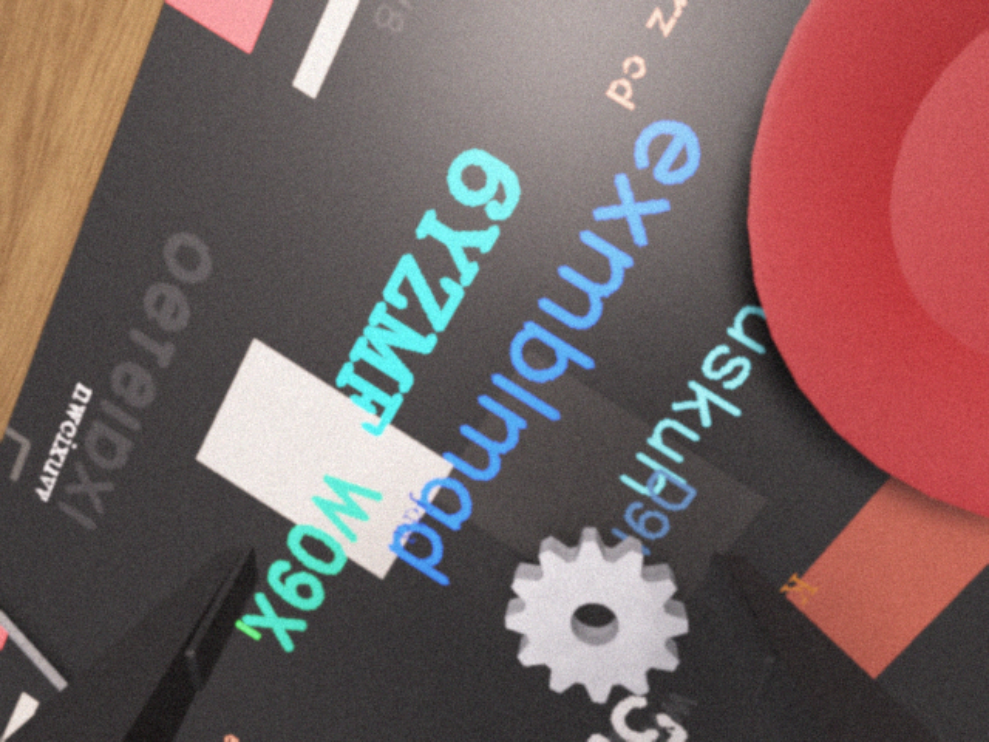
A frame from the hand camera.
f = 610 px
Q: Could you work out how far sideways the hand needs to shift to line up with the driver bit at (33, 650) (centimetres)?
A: Left: 15.2 cm.
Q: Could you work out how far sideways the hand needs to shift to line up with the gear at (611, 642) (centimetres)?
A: Right: 3.3 cm.
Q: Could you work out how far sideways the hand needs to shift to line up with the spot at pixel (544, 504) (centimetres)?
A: Right: 1.6 cm.
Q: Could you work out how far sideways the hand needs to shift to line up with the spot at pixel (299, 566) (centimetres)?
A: Left: 5.6 cm.
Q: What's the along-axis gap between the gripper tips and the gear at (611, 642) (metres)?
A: About 0.037 m.
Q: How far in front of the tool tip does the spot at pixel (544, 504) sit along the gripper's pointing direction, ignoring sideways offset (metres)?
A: About 0.054 m.
